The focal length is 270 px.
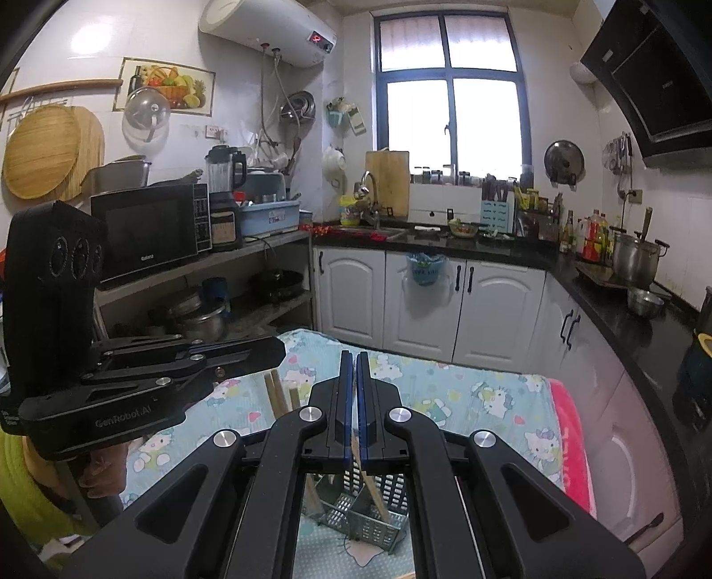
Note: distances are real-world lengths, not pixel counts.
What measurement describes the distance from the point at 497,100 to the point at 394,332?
5.782ft

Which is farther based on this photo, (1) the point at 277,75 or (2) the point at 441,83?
(2) the point at 441,83

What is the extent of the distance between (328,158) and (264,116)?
520 mm

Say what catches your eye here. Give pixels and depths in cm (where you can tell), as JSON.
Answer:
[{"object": "grey mesh utensil basket", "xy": [382, 512]}, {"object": "wooden chopstick", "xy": [373, 485], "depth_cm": 25.9}]

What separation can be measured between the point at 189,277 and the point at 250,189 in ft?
1.78

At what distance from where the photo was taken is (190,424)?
43.7cm

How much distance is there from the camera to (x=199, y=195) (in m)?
0.82

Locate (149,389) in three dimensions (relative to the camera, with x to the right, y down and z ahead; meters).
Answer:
(-0.077, 0.036, 0.077)

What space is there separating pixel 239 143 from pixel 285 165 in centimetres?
31.4

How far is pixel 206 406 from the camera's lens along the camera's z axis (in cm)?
49.4

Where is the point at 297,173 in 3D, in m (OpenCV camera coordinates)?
(-0.382, -0.802, 1.695)

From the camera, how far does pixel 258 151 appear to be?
1.43 meters

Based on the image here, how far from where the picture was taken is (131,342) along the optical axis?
0.13 metres

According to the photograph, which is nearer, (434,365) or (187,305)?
(434,365)

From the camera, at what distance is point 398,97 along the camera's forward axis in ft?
5.47

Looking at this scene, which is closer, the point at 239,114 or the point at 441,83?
the point at 239,114

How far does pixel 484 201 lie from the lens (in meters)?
1.54

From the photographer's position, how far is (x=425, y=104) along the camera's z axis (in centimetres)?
160.4
